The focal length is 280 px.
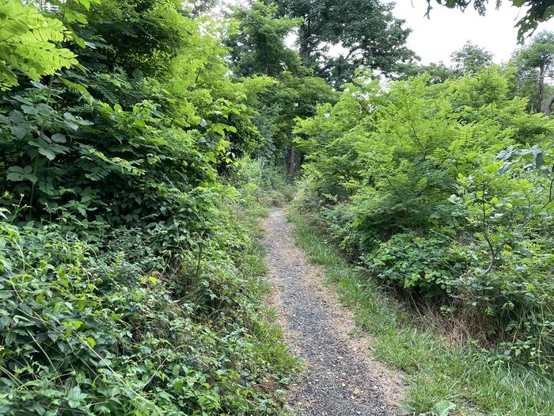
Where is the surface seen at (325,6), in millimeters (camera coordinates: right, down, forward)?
(3379, -13954, 19500)

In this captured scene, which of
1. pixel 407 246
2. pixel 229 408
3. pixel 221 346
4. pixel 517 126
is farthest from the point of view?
pixel 517 126

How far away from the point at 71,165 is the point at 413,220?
5.06 m

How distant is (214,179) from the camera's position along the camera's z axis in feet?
13.0

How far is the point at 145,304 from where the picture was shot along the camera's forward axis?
7.26ft

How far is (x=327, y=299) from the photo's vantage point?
4.84m

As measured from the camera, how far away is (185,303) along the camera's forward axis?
2.89 meters

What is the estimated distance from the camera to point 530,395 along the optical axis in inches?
109

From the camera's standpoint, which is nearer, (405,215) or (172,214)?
(172,214)

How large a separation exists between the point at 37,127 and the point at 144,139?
0.85 metres

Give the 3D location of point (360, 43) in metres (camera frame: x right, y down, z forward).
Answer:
(6.24, -12.31, 21.00)

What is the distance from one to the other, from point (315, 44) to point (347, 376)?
74.9 feet

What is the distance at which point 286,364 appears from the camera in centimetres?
311

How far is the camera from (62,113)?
2.64m

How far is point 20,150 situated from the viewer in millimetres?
2305

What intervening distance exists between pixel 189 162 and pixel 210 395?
2.58m

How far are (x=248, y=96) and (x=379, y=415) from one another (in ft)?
22.5

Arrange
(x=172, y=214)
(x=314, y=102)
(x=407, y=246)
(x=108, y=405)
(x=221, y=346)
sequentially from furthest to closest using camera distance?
1. (x=314, y=102)
2. (x=407, y=246)
3. (x=172, y=214)
4. (x=221, y=346)
5. (x=108, y=405)

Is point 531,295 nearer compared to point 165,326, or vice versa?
point 165,326

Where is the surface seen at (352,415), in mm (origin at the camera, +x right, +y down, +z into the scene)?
(714, 1959, 2654)

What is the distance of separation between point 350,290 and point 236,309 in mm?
2343

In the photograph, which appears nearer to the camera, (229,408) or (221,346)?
(229,408)

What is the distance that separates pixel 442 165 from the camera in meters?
4.83
